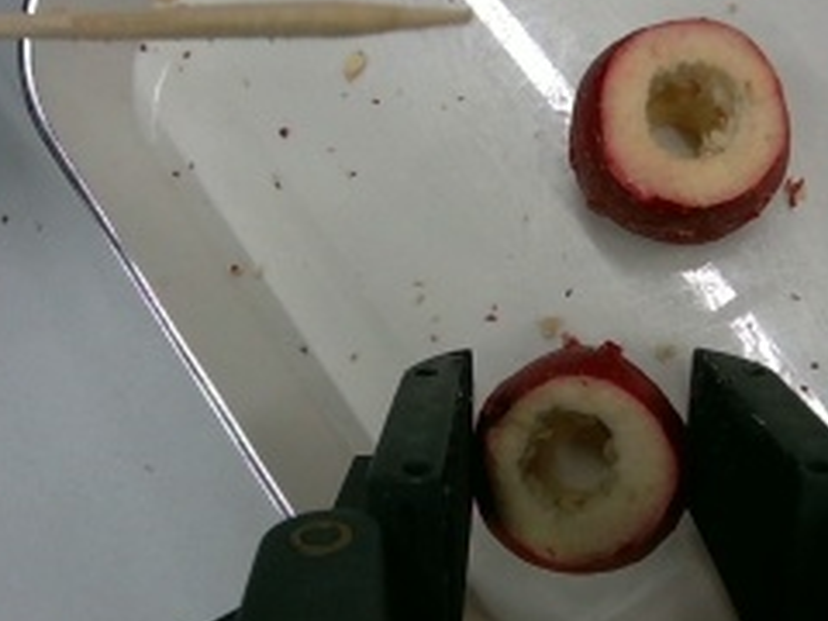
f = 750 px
Operator: The fruit at <681, 125> — how wide is it in reality?
Robot: Close to 29 mm.
